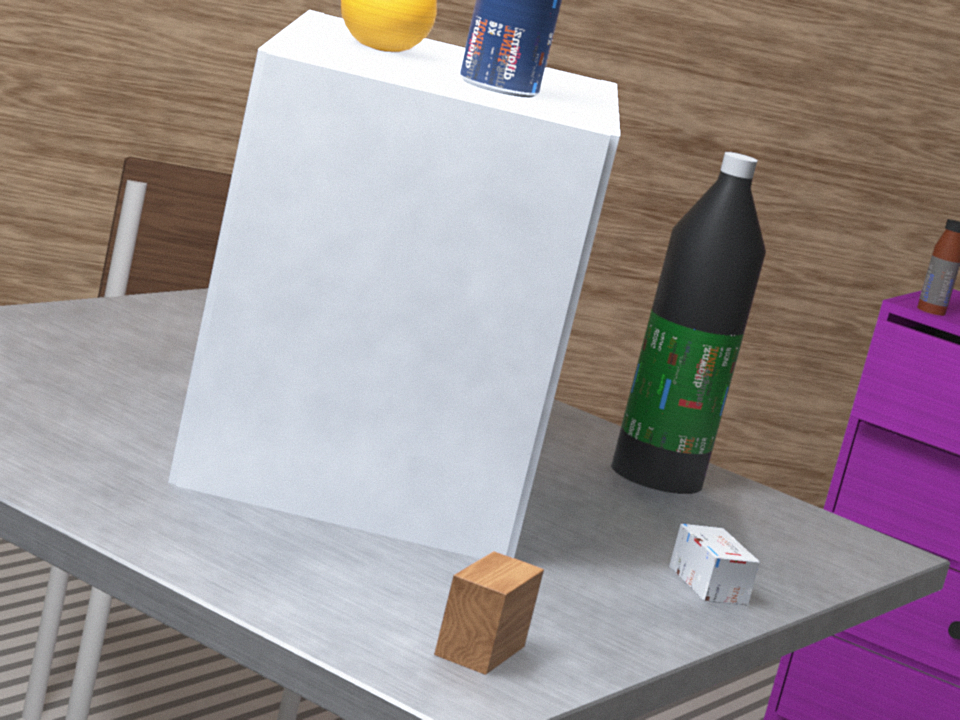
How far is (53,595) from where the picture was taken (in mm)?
3298

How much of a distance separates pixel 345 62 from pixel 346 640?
1.519 ft

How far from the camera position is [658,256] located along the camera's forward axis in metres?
4.488

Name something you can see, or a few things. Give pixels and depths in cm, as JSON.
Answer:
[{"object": "box", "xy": [714, 564], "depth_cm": 182.4}, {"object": "block", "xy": [488, 612], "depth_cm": 157.0}]

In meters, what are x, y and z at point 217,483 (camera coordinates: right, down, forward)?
(-0.207, 0.098, 1.803)

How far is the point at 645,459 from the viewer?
209.6cm

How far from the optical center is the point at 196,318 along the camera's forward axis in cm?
230.3

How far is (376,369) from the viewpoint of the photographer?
1774 mm

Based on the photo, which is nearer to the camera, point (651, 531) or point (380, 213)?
point (380, 213)

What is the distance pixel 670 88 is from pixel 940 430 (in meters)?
1.281

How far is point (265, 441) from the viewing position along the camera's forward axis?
1.792 m

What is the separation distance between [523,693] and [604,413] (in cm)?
300.9

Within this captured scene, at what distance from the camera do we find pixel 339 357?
177.3cm

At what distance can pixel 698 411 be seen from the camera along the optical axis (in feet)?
6.833

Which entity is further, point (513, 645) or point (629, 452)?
point (629, 452)

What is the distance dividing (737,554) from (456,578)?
1.140ft

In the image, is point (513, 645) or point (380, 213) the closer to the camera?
point (513, 645)

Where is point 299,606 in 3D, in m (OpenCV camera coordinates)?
(-0.128, 0.175, 1.621)
